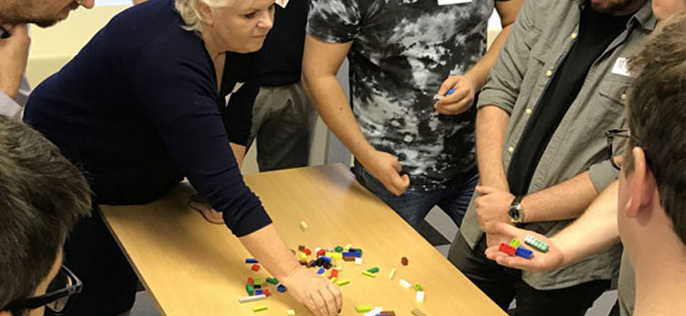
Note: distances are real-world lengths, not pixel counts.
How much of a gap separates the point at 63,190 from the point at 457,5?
64.3 inches

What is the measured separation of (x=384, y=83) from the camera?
2.55 metres

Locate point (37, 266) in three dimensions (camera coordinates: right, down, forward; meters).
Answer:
(-0.41, 0.14, 1.06)

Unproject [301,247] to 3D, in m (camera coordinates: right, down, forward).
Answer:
(-0.12, 0.25, 2.21)

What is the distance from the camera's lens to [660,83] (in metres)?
1.15

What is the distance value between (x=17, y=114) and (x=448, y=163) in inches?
52.6

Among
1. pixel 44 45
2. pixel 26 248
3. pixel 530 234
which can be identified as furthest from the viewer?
pixel 44 45

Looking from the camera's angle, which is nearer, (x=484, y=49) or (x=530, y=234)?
(x=530, y=234)

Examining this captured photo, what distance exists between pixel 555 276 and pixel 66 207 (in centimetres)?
150

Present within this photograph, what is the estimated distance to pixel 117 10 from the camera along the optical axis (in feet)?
13.1

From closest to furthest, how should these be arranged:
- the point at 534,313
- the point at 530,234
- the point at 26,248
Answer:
1. the point at 26,248
2. the point at 530,234
3. the point at 534,313

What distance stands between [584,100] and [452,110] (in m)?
0.53

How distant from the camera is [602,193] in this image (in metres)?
2.00

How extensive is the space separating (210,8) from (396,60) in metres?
0.73

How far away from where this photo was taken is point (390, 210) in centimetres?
246

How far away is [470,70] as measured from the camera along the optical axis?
2566 mm

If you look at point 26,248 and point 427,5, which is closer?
point 26,248

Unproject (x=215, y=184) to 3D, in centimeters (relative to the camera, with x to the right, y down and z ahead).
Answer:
(-31, 6, 193)

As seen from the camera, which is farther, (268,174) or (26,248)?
(268,174)

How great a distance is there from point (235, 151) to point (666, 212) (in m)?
1.55

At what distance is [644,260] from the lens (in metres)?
1.21

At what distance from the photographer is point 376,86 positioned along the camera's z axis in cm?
256

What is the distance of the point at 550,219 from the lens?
2158 millimetres
